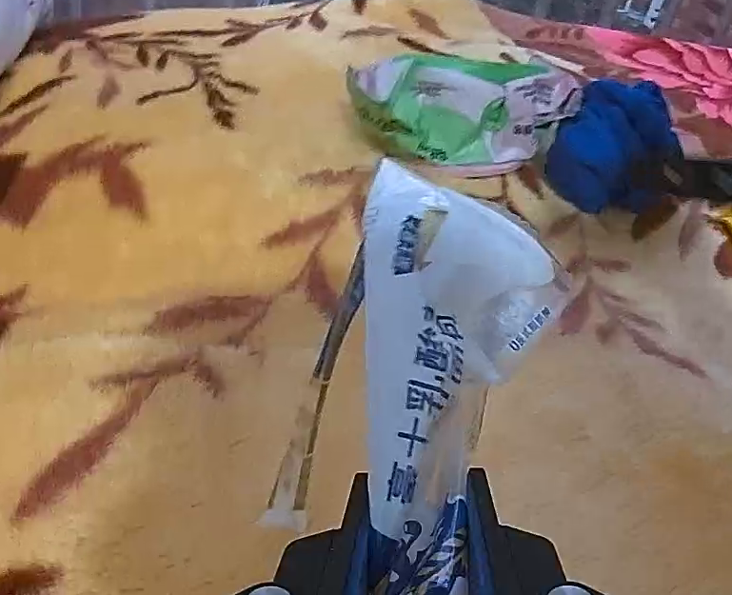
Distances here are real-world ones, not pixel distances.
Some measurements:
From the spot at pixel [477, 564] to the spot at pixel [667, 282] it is 32.3cm.
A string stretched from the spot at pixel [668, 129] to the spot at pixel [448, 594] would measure 35.6cm.
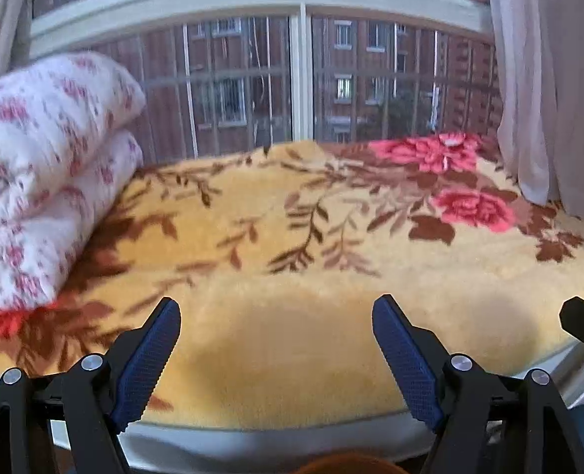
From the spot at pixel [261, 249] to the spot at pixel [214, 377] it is 22.9cm.
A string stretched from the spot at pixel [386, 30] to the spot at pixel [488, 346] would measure 90.2cm.
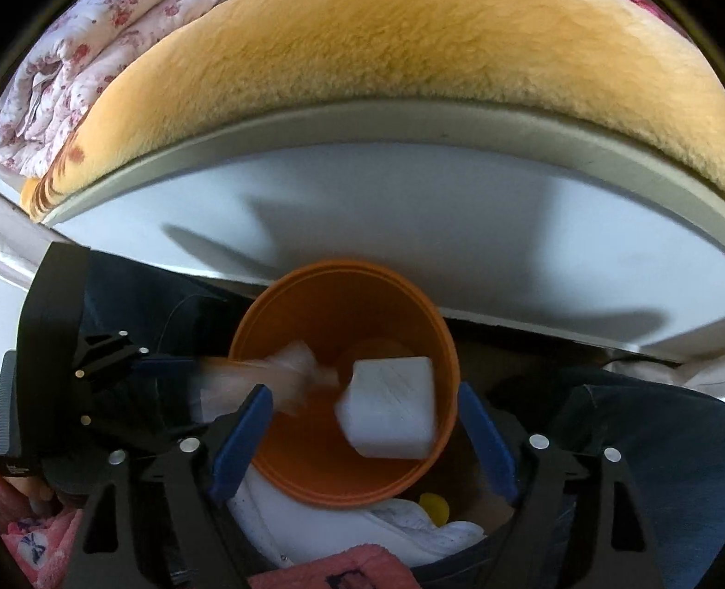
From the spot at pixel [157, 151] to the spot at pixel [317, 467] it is 34.3cm.
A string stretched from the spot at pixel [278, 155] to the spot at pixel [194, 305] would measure 19.9cm.
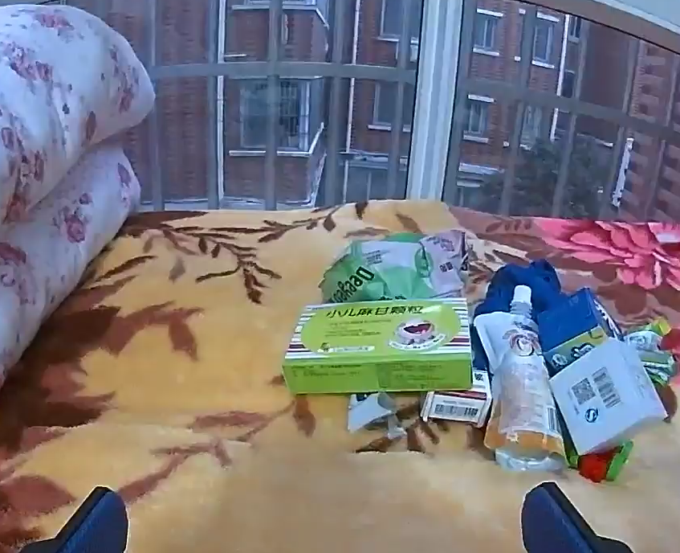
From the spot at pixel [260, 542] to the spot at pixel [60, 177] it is 40.3cm.
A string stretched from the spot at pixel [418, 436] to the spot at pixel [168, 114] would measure 73.9cm.
